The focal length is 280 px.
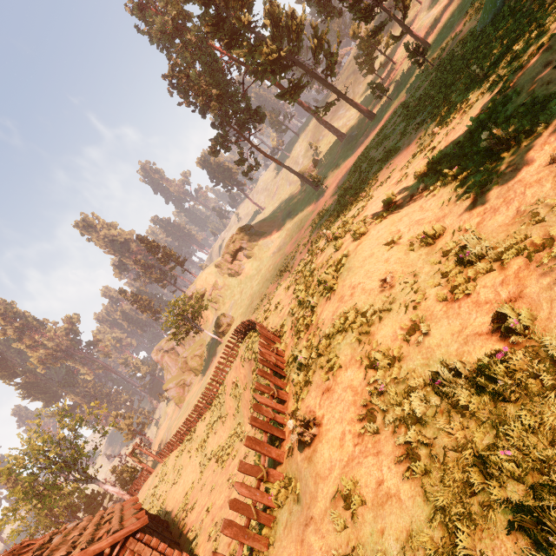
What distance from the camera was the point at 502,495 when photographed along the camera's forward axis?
130 inches

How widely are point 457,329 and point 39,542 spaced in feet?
81.1

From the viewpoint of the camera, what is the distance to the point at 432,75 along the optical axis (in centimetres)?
2606

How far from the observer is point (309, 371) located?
821 cm

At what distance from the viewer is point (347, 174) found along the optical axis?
35500 millimetres

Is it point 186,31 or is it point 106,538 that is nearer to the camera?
point 106,538

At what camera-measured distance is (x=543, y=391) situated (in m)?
3.60

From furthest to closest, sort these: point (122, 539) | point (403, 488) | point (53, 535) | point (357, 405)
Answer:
point (53, 535)
point (122, 539)
point (357, 405)
point (403, 488)

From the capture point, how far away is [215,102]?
4241 cm

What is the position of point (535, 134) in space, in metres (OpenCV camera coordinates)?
(6.23, -3.48, 6.72)

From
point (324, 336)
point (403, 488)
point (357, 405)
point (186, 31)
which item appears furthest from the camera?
point (186, 31)

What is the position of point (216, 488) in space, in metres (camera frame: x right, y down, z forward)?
(-3.66, 12.57, 16.59)

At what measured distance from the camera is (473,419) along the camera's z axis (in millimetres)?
4121

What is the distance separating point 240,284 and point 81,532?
41.2 m

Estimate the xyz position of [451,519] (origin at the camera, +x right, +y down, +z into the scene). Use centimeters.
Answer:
(221, 308, 354)

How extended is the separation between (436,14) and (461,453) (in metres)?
50.1

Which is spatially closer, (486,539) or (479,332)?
(486,539)

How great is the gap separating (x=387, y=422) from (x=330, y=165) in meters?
49.2

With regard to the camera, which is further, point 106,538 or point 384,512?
point 106,538

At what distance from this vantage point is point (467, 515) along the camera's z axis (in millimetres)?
3482

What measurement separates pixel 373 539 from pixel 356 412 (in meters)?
2.10

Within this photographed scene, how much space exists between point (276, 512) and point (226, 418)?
1657 centimetres

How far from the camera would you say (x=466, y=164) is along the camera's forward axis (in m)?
9.12
